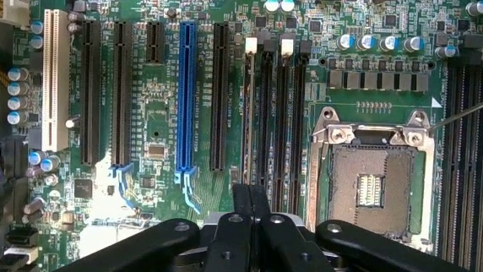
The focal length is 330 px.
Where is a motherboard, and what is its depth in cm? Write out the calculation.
Location: (188, 78)
Edge pixels: (12, 115), (446, 99)
Size in the image = sqrt((446 - 12)**2 + (115 - 99)**2) = 434 px
True size ~ 26.9 cm
Distance from the camera = focal length * true size / size in the image = 330 * 26.9 / 434 = 20.5 cm
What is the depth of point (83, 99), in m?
0.203
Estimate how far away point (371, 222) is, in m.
0.205
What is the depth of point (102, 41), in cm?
21.1
